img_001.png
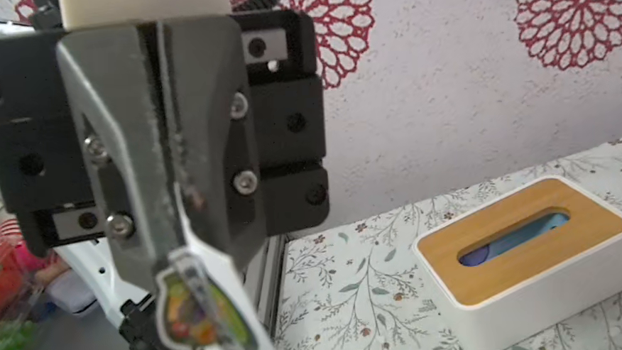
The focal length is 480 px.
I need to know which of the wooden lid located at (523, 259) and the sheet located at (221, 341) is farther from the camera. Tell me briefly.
The wooden lid sits farther back.
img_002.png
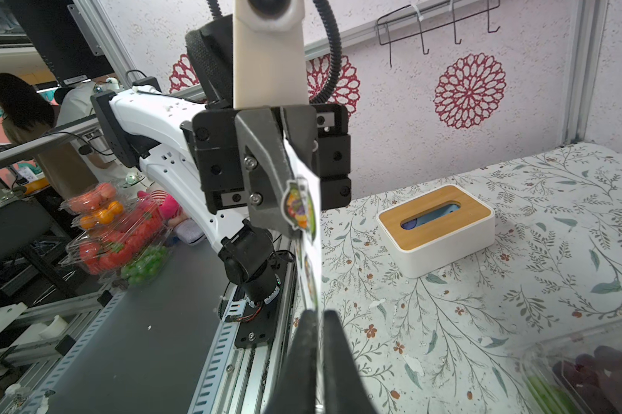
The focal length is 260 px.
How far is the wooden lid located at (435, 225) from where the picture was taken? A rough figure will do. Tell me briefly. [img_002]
Its depth is about 459 mm.
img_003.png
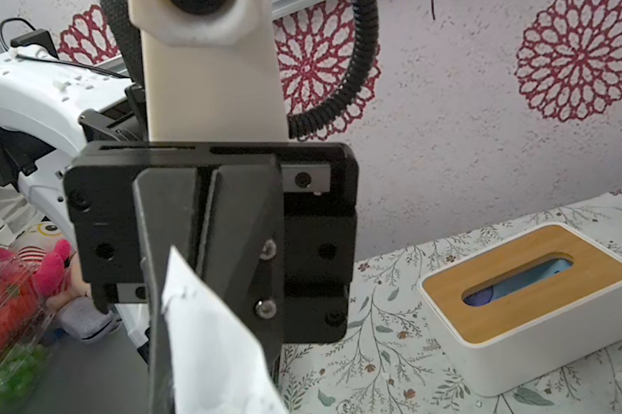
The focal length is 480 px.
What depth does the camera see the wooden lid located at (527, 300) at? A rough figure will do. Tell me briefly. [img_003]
Around 465 mm.
